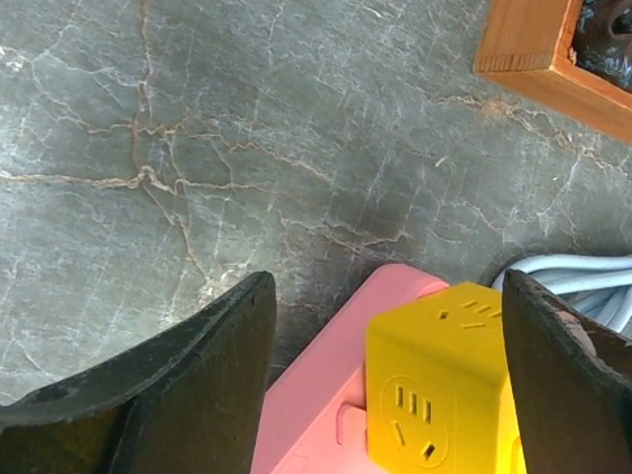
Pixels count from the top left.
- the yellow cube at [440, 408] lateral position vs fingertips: Right by 16 millimeters.
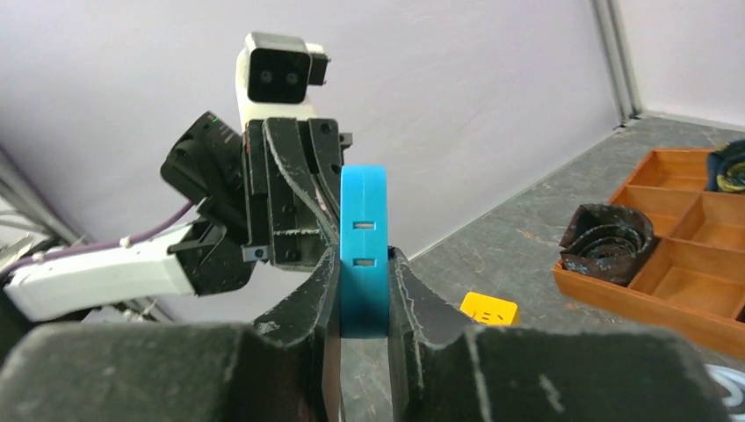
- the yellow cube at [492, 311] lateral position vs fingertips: Right by 135 millimeters.
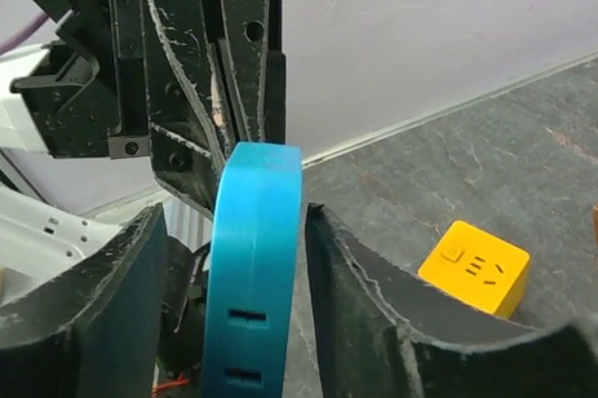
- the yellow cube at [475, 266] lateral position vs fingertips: Right by 170 millimeters.
